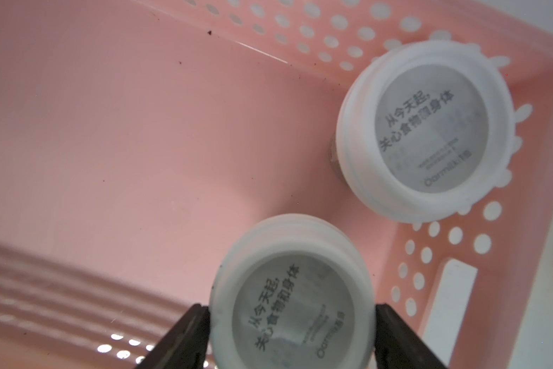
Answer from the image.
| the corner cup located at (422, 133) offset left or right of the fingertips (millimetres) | right 56 |
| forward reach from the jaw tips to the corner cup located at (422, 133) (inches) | 1.4 |
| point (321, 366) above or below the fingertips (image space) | below |
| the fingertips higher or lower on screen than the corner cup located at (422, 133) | lower |
